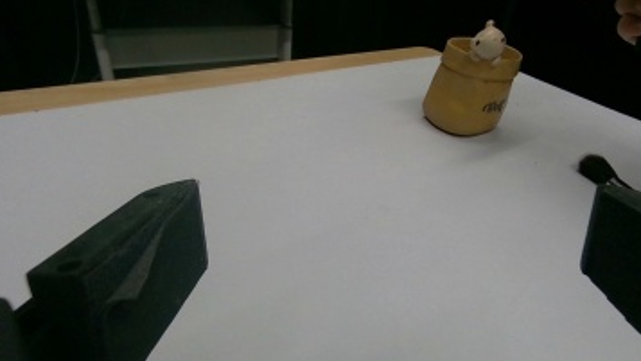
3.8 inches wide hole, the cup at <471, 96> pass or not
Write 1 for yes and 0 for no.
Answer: 1
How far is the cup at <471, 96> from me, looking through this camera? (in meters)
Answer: 0.359
